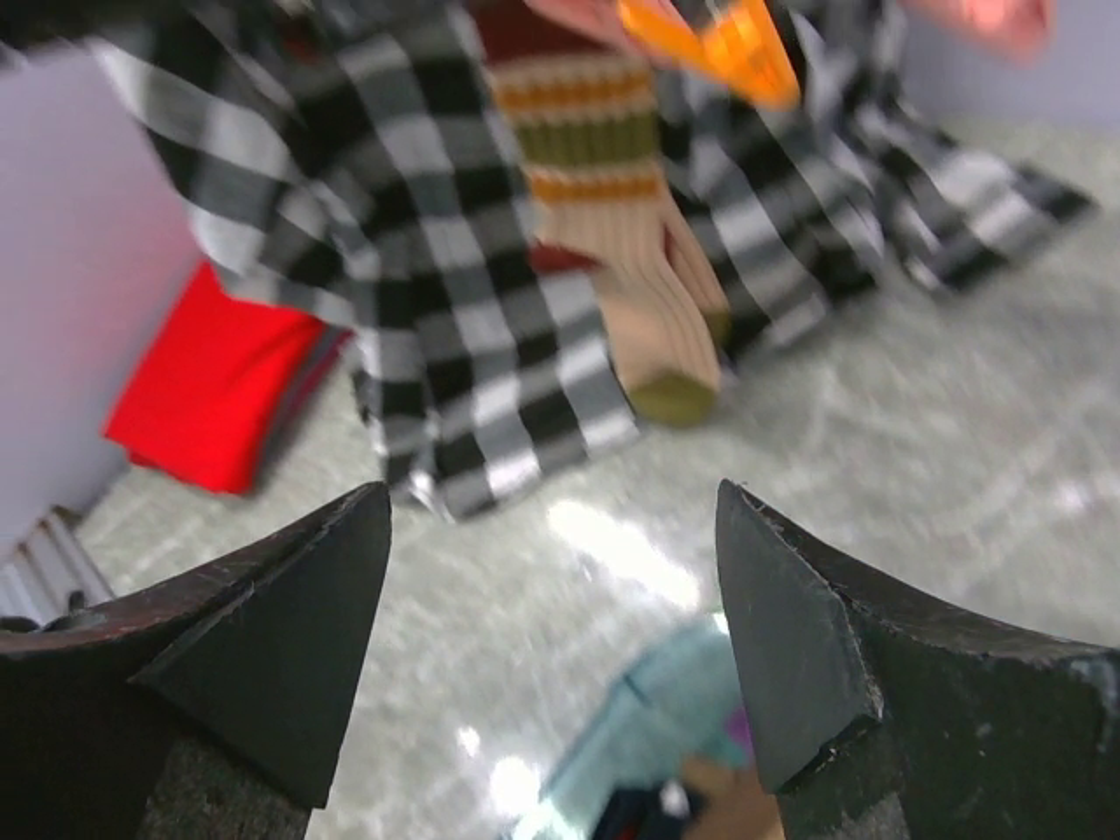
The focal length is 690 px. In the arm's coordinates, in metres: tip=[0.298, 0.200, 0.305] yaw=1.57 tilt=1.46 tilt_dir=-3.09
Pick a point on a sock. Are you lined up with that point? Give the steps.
Sock: pixel (578, 104)
Spot straight below the gripper: (771, 718)
Error right in the image ~ -0.014 m
Error up in the image ~ 0.228 m
Image right, in the arm's axes = (cos(yaw), sin(yaw)) = (cos(1.57), sin(1.57)) = (0.001, 1.000)
Image up, in the arm's axes = (-sin(yaw), cos(yaw)) = (-1.000, 0.001)
Move = error right * image right + error up * image up = -0.014 * (0.001, 1.000) + 0.228 * (-1.000, 0.001) = (-0.228, -0.014) m
New position = tip + move = (0.298, 0.200) + (-0.228, -0.014) = (0.070, 0.186) m
Length of the move = sqrt((-0.228)**2 + (-0.014)**2) = 0.228 m
Lined up (within 0.02 m)? 0.228 >= 0.02, so no
